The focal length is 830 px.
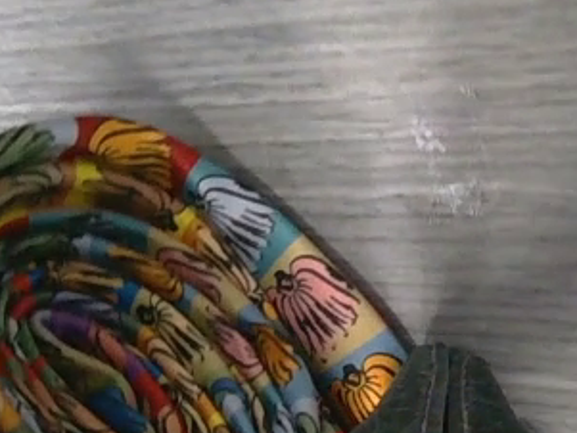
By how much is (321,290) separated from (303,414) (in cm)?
2.3

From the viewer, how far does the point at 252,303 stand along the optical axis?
15.4cm

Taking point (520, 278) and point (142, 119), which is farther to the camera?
point (142, 119)

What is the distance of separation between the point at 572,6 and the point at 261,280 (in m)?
0.072

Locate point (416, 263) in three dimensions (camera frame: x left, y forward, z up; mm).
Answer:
(-23, 144, -8)

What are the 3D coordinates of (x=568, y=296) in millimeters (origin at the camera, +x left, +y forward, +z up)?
(-46, 132, -13)

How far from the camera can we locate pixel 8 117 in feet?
0.592

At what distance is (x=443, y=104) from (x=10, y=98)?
90 millimetres

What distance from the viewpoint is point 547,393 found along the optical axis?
0.140 metres

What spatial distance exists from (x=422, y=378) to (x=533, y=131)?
0.042m

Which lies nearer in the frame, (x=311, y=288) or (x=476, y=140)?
(x=476, y=140)

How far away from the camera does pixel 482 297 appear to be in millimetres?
140

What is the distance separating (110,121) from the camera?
0.506ft

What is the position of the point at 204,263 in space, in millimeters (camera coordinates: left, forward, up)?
(14, 154, -9)

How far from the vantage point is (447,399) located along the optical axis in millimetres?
114

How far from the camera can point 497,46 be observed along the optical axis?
0.406ft

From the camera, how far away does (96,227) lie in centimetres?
15.4

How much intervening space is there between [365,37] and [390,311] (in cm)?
4.9

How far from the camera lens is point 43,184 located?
15.1 cm

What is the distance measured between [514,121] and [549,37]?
14 millimetres
